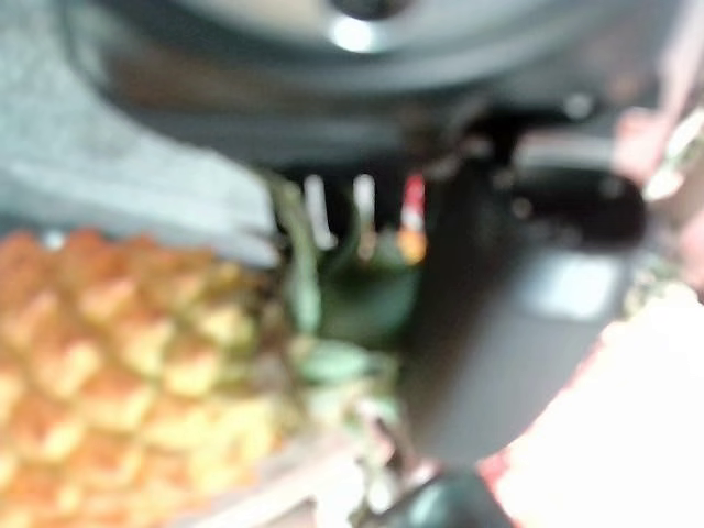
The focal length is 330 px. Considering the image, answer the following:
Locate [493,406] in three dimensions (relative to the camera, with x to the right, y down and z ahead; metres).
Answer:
(0.029, 0.030, 0.078)

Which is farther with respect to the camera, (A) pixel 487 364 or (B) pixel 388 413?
(B) pixel 388 413

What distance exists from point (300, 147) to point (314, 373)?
65 mm

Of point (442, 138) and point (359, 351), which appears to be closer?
point (442, 138)

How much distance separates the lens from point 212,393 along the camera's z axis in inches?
3.77

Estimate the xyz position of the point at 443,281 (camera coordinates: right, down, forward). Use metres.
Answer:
(0.016, 0.001, 0.069)

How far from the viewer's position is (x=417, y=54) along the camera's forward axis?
6.2cm

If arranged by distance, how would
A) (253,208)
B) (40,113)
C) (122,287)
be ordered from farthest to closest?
(253,208) → (40,113) → (122,287)

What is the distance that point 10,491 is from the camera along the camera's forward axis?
0.241ft

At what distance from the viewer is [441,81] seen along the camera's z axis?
4.7 cm

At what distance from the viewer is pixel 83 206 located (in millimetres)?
503

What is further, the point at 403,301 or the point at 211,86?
the point at 403,301

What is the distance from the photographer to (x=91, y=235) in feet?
0.344

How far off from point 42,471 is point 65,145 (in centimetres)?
52.3

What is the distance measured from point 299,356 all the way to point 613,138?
0.301ft

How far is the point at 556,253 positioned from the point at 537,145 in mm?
21

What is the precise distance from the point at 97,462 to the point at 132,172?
54.6 centimetres

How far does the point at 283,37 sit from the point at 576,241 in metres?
0.062

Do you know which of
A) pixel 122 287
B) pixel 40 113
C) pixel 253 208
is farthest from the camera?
pixel 253 208

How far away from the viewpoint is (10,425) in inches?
3.00

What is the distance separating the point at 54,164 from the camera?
441 mm

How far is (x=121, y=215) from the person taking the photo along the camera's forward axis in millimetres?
544

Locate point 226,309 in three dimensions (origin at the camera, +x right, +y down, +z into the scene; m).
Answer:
(-0.044, 0.010, 0.103)
